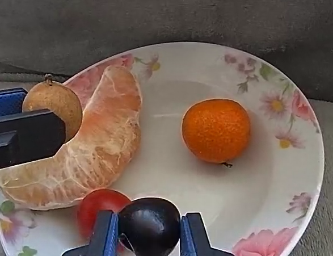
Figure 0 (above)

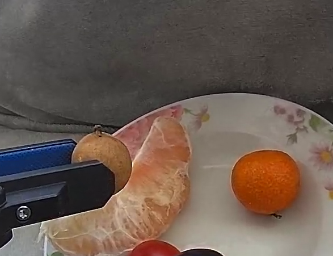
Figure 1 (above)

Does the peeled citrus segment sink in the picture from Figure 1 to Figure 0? No.
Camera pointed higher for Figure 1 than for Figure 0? Yes.
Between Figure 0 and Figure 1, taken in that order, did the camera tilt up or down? Up.
